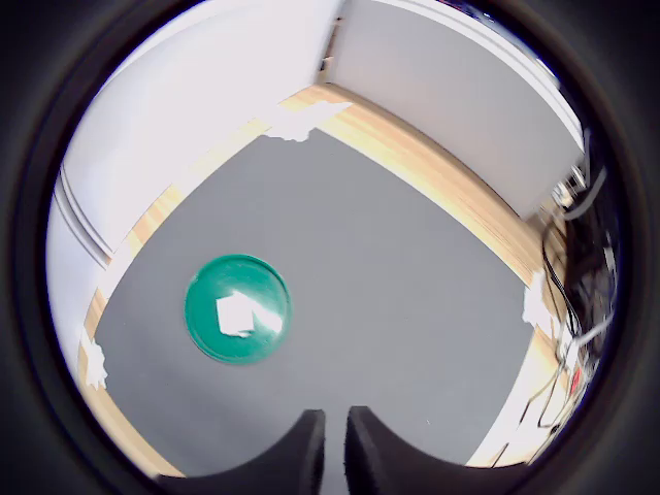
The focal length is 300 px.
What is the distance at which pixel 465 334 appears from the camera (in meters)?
0.227

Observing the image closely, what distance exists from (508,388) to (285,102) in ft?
1.403

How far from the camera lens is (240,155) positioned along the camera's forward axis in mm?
267

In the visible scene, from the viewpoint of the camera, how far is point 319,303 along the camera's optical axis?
221 millimetres

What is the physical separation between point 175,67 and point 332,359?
0.269 meters

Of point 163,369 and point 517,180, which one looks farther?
point 517,180

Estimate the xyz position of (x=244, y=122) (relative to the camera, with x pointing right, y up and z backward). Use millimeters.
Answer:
(-101, 153, -285)

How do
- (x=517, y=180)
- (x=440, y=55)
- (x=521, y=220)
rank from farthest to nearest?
(x=521, y=220) → (x=517, y=180) → (x=440, y=55)

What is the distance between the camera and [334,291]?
22.7 centimetres

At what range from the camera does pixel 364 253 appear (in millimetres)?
244

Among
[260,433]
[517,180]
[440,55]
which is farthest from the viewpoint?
[517,180]

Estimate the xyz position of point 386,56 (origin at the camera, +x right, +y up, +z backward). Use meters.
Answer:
(0.063, 0.235, -0.247)

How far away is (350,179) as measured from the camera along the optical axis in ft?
0.894

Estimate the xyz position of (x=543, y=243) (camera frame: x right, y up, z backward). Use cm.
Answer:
(29.6, 1.7, -28.9)

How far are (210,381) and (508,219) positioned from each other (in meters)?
0.362

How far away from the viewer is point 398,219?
26.3 cm

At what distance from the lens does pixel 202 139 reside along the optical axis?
0.244m

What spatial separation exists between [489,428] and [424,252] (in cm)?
21.1

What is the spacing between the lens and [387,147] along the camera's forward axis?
0.300 m

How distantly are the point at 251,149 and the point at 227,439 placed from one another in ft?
0.916

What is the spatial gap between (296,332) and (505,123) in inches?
11.56

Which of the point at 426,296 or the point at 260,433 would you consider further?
the point at 426,296
